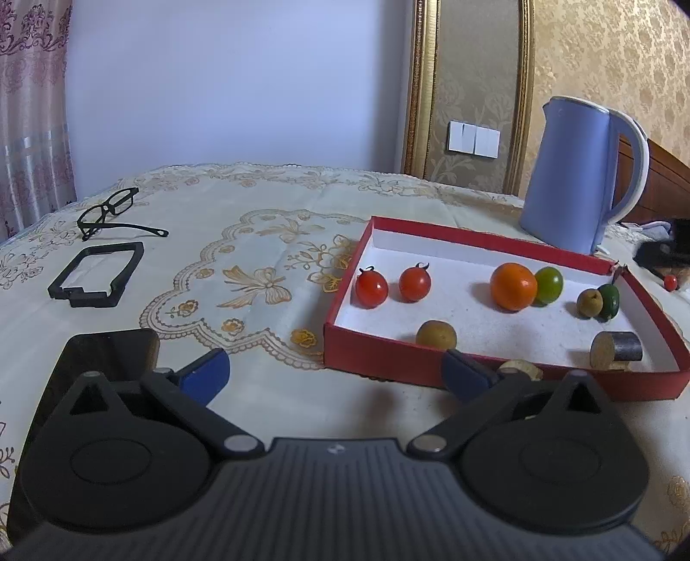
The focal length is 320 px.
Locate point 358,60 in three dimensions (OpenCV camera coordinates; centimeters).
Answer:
(7.0, -63.9, 81.6)

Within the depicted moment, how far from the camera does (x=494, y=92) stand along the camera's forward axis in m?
0.776

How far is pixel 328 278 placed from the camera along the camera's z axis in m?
0.284

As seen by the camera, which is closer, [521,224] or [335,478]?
[335,478]

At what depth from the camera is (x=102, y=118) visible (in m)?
0.822

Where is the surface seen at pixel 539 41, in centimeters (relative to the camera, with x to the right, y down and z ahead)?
(69.6, -78.9, 70.8)

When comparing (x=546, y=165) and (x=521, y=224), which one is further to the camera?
(x=521, y=224)

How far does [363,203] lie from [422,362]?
13.66 inches

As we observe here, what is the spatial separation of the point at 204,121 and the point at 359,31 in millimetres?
560

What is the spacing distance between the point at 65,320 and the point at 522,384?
31.0 cm

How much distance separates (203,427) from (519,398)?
8.4 cm

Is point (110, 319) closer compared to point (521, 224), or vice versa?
point (110, 319)

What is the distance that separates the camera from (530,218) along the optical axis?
1.423 ft

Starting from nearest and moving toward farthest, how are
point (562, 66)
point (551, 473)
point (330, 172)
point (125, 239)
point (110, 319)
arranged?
1. point (551, 473)
2. point (110, 319)
3. point (125, 239)
4. point (330, 172)
5. point (562, 66)

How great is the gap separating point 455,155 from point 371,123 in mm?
275

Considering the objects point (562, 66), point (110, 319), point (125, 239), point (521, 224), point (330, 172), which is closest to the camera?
point (110, 319)

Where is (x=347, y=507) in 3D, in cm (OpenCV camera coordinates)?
(0.2, 3.7, 4.1)

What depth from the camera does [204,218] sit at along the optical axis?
0.402m

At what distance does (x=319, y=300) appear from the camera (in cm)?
25.2

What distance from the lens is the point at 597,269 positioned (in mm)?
286

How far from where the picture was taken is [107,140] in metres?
0.865

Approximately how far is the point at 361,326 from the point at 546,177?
385 millimetres

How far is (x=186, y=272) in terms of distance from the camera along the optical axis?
0.280 m
